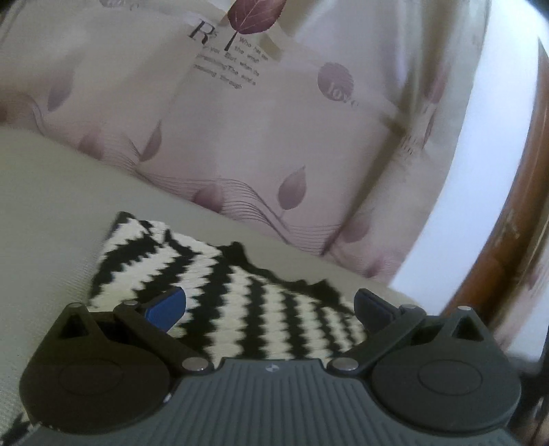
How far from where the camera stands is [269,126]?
431 millimetres

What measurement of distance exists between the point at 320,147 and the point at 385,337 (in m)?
0.445

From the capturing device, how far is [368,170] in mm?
507

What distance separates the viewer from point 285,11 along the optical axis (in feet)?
1.036

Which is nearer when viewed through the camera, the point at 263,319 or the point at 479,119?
the point at 263,319

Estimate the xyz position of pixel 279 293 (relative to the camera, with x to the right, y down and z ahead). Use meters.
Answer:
(0.007, 0.074, 0.280)

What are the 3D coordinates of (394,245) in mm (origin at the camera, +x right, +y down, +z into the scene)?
(307, 45, 594)

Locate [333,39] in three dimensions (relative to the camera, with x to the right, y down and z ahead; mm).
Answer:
(113, -354, 375)

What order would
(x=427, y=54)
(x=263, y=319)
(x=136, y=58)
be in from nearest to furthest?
(x=263, y=319)
(x=136, y=58)
(x=427, y=54)

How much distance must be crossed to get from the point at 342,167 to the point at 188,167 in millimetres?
301

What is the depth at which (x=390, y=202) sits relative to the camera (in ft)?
1.694

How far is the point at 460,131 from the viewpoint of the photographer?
0.515 meters

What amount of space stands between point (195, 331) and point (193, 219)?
0.811 ft

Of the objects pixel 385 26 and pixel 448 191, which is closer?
pixel 385 26

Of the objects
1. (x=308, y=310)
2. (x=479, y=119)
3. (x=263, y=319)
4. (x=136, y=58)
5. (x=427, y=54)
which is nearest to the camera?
(x=263, y=319)

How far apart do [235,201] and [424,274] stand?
24.30 inches

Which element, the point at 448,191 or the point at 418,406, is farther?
the point at 448,191

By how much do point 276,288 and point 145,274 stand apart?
159 millimetres

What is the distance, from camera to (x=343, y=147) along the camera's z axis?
0.479 meters

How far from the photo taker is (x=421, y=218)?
580 mm

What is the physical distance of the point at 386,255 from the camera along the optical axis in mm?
604

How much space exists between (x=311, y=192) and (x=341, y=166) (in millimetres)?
82

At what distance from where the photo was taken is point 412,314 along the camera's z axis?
0.278 feet
